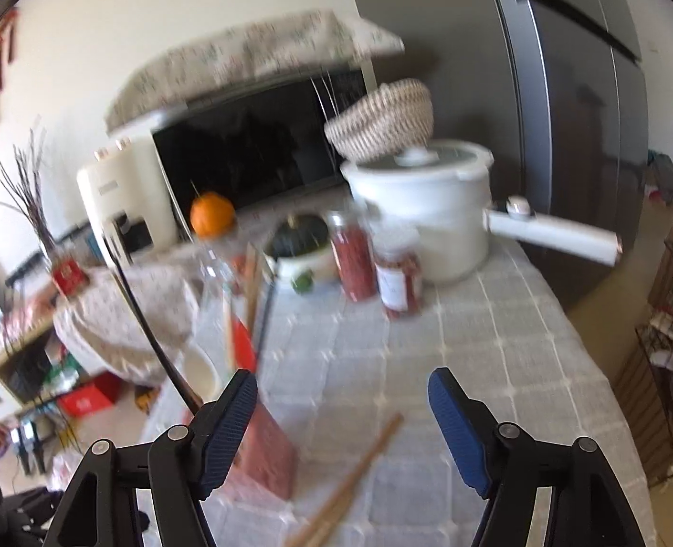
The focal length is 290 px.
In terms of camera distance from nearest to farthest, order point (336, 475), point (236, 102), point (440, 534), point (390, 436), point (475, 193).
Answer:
point (440, 534) < point (336, 475) < point (390, 436) < point (475, 193) < point (236, 102)

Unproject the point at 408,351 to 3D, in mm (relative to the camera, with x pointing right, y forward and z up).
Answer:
(88, 343, -94)

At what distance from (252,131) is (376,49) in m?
0.30

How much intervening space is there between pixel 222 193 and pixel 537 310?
0.58 m

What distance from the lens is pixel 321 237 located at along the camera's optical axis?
47.9 centimetres

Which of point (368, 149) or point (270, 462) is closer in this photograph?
point (270, 462)

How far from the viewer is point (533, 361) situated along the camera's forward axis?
272 millimetres

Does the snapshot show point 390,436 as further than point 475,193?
No

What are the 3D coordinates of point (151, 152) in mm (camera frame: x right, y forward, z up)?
(-424, 538, 288)

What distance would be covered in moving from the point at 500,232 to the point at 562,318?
15.0 centimetres

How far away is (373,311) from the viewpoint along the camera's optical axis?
1.377ft

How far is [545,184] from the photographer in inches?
16.25

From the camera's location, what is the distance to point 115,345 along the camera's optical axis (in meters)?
0.57

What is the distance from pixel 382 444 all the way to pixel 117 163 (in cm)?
70.5

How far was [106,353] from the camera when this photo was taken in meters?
0.56

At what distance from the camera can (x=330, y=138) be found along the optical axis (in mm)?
425

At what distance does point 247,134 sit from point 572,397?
65.1 cm

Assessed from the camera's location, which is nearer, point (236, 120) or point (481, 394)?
point (481, 394)

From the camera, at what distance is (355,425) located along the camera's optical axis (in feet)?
0.90

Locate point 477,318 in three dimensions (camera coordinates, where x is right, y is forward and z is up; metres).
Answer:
(0.186, 0.354, -0.057)

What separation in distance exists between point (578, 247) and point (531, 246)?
220mm

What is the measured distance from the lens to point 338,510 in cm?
19.8

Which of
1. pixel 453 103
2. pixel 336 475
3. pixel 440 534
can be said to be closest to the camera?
pixel 440 534
